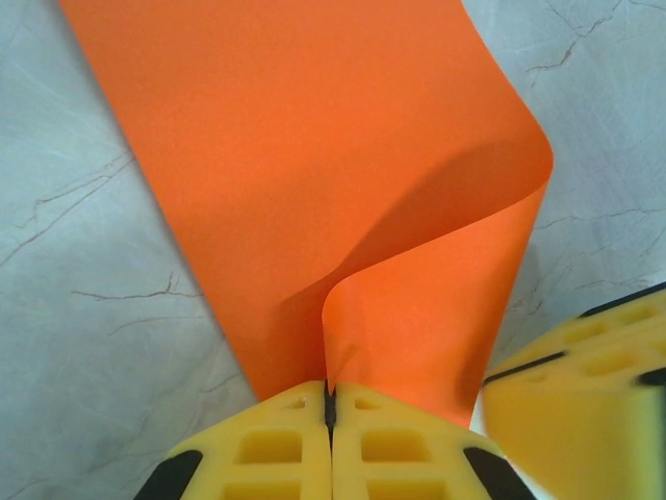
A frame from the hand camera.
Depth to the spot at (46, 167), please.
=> about 73 mm
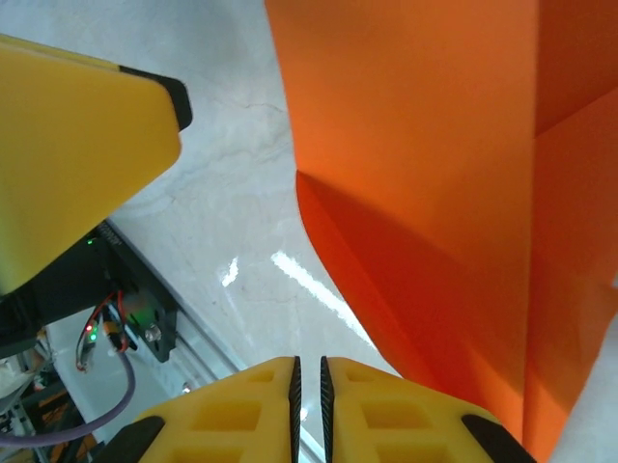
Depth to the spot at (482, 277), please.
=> about 107 mm
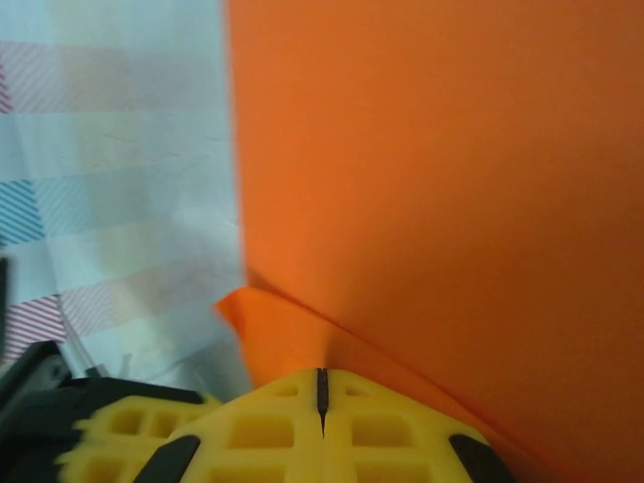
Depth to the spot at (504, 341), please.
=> about 61 mm
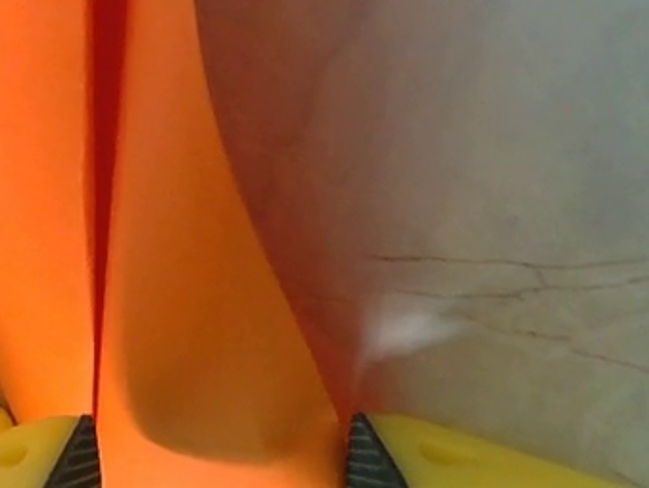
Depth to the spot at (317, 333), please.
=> about 98 mm
